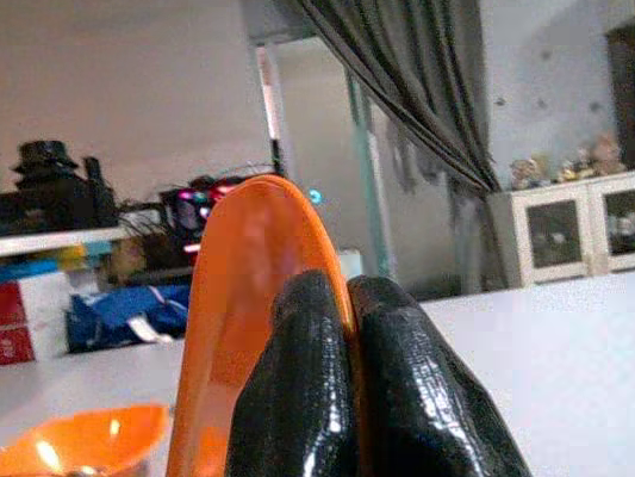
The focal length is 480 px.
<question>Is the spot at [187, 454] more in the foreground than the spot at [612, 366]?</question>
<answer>yes</answer>
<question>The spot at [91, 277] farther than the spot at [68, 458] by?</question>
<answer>roughly 858 mm</answer>
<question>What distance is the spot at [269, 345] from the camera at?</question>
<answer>roughly 70 mm</answer>
